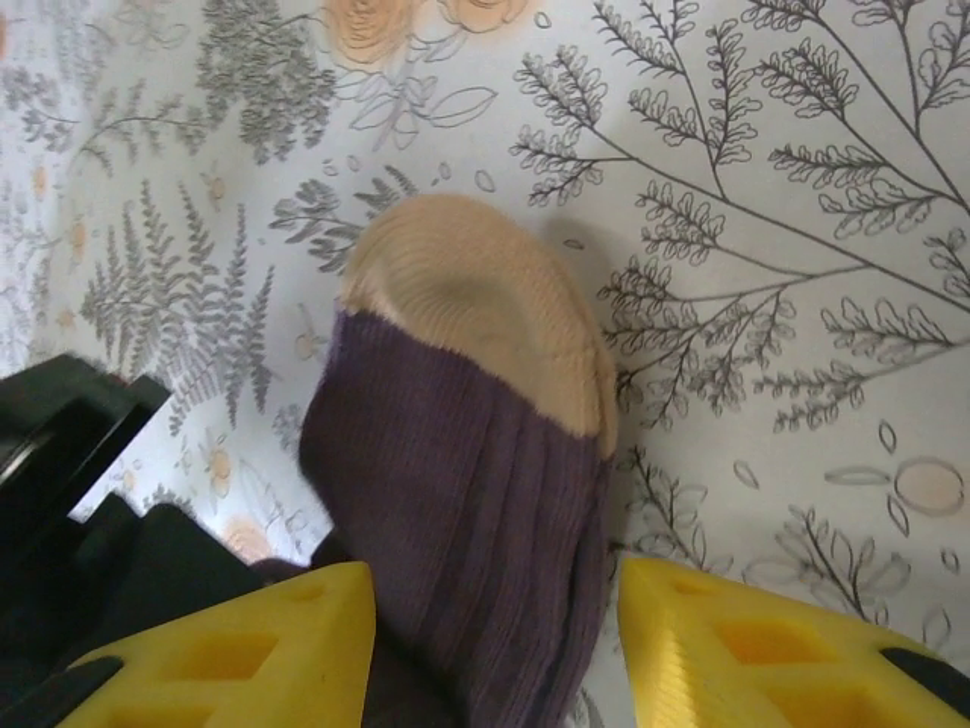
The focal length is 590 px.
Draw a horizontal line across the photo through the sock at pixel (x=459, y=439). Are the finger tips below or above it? In the photo, the finger tips are below the sock at pixel (x=459, y=439).
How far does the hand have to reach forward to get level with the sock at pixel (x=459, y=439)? 4.0 cm from the fingertips.
